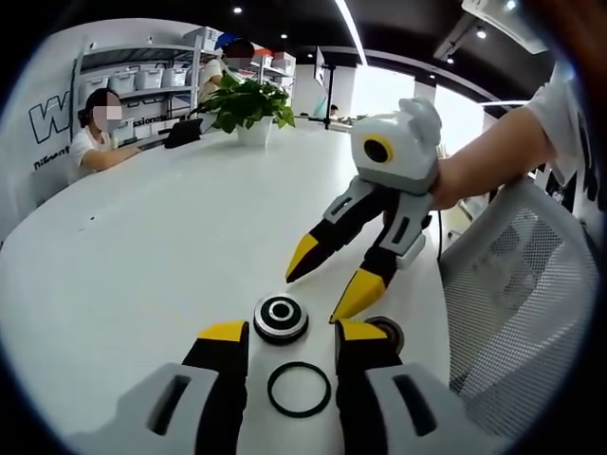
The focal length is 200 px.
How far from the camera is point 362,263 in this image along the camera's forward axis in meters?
0.145

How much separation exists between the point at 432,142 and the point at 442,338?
0.185 meters

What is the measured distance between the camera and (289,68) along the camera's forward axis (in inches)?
131.80

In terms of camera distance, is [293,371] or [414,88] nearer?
[293,371]

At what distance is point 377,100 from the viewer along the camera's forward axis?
158.67 inches

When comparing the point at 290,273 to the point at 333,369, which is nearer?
the point at 333,369

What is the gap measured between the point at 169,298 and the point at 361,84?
18.621ft

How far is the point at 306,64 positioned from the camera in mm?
4079

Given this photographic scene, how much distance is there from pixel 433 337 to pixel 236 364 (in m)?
0.184

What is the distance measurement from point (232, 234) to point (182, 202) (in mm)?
150

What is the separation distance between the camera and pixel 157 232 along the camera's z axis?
23.8cm

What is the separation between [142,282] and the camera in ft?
0.542

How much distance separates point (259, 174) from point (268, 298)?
0.358 m

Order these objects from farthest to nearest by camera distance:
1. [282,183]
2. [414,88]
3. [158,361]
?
[414,88] > [282,183] > [158,361]

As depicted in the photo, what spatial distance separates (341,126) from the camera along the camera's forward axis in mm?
2915

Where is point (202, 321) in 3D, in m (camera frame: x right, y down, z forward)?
(-0.085, 0.079, 0.147)

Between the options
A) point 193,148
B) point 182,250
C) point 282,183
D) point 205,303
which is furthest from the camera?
point 193,148

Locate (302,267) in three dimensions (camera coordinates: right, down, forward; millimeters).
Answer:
(2, 34, 187)

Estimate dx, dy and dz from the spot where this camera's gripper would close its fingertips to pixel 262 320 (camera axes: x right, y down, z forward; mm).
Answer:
(-32, 9, 24)

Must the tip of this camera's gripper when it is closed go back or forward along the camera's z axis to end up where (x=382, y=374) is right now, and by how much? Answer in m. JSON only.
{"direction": "back", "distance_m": 0.062}

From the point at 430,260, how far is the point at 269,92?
0.759 meters

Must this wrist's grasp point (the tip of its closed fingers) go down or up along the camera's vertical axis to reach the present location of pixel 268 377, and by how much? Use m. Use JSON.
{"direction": "down", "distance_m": 0.048}

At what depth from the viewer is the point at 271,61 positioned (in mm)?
3023

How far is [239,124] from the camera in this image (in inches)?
25.79

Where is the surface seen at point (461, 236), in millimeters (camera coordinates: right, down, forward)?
(242, 8, 230)

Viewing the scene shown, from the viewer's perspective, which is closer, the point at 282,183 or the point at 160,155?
the point at 282,183

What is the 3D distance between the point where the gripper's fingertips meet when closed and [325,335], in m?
0.049
